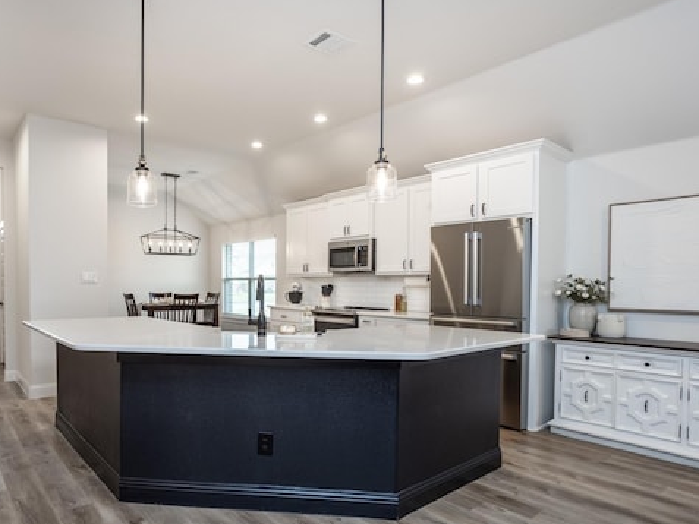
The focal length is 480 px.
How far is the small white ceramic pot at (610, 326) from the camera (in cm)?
373.0
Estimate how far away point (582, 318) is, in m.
3.83
